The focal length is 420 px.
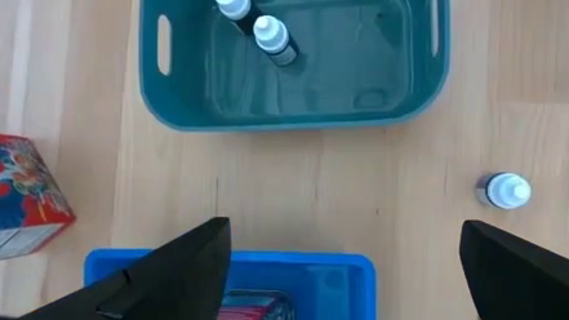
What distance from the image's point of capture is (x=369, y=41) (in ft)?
0.830

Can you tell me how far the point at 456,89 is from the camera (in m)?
0.241

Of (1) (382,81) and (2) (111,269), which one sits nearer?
(2) (111,269)

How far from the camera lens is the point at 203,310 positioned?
3.44 inches

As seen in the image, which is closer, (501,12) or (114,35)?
(501,12)

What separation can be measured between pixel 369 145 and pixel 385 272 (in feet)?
0.252

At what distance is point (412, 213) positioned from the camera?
24.3 cm

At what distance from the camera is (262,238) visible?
0.263m

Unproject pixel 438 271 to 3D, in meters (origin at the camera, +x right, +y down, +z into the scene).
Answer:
(0.089, 0.065, 0.237)

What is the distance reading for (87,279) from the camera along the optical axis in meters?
0.225

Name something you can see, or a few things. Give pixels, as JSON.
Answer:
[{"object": "teal bin", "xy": [296, 38]}]

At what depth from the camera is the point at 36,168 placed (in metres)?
0.294

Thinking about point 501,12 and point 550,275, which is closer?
point 550,275

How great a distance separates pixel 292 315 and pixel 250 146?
10.7 cm

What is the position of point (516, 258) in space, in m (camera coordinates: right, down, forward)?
(0.046, 0.019, 0.079)

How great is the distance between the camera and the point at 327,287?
25.1 cm

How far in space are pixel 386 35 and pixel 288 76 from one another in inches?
2.55

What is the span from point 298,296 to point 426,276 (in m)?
0.077
